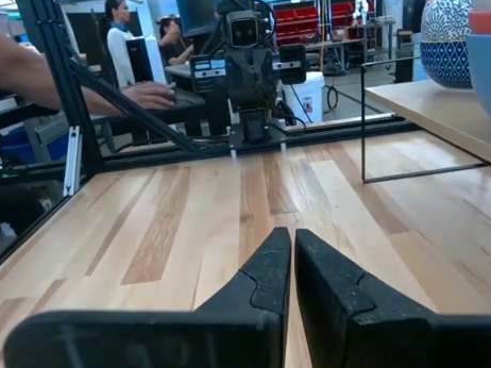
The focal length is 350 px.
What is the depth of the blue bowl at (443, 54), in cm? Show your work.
Actual size ≈ 4.9 cm
Edges: (445, 43), (445, 86)
Size in the image = 86 - 43 = 43 px
Depth = focal length × actual size / size in the image = 350 × 4.9 / 43 = 39.9 cm
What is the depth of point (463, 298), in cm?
30.0
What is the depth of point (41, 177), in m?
0.74
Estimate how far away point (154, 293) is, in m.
0.36
